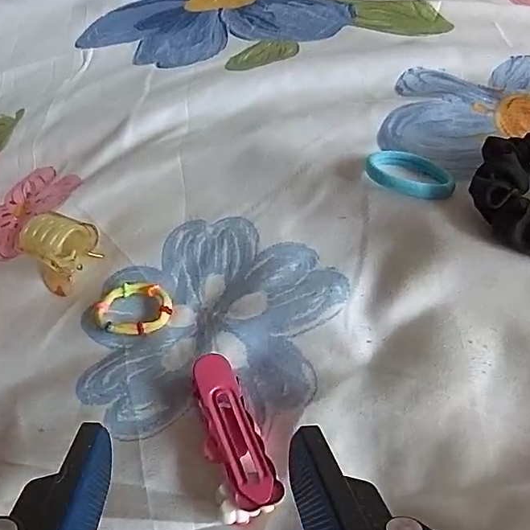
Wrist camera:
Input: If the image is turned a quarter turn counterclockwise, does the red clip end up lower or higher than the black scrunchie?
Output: lower
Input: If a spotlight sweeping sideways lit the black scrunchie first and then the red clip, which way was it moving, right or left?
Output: left
